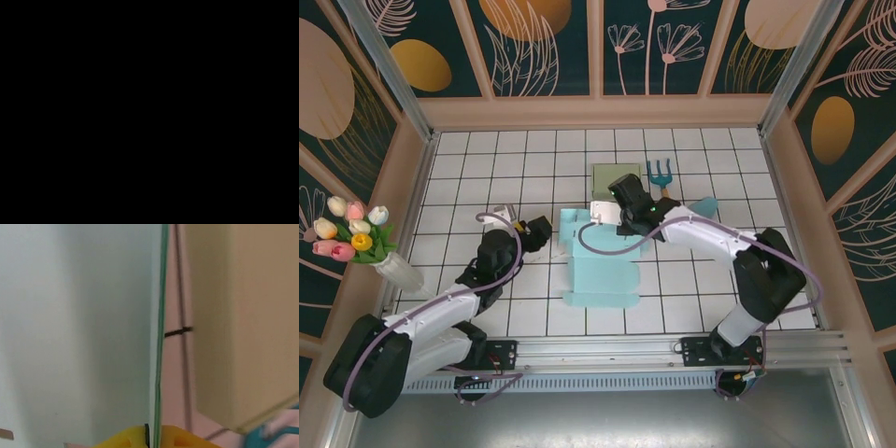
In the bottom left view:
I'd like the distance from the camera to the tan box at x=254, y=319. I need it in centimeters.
21.2 centimeters
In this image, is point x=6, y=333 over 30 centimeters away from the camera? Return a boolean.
false
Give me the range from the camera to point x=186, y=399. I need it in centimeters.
24.5 centimeters
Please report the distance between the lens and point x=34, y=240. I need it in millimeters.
171 millimeters
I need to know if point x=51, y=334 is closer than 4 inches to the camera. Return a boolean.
false
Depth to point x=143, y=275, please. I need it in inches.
8.1 inches
